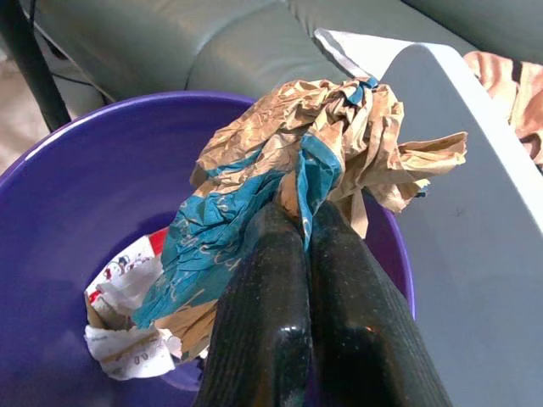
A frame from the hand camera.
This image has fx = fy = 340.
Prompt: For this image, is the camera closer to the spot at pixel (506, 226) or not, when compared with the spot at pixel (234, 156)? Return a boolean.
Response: False

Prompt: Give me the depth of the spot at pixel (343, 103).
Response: 103 mm

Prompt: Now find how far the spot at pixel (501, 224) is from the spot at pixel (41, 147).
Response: 309 mm

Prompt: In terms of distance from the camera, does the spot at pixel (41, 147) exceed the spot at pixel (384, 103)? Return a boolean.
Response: True

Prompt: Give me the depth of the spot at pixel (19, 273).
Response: 244 mm

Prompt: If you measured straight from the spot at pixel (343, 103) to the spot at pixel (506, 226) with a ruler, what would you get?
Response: 188 mm

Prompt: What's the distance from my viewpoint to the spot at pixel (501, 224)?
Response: 229 mm

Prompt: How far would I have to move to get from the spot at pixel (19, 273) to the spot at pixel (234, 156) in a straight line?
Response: 210 mm

